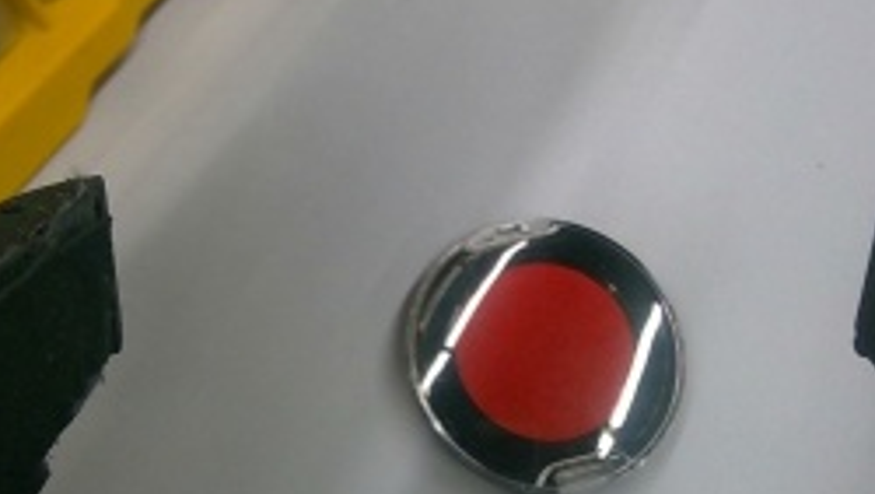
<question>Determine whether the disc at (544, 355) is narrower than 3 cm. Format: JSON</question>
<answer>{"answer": false}</answer>
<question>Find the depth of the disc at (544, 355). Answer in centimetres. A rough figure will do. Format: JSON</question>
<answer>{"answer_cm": 17}</answer>
